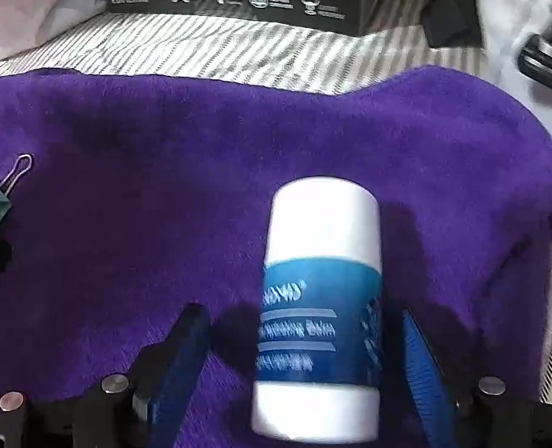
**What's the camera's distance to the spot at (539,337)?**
I'd say 0.085 m.

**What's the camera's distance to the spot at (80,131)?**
I'd say 0.172 m.

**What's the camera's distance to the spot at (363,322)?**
I'd say 0.094 m.

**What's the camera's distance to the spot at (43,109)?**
I'd say 0.172 m.

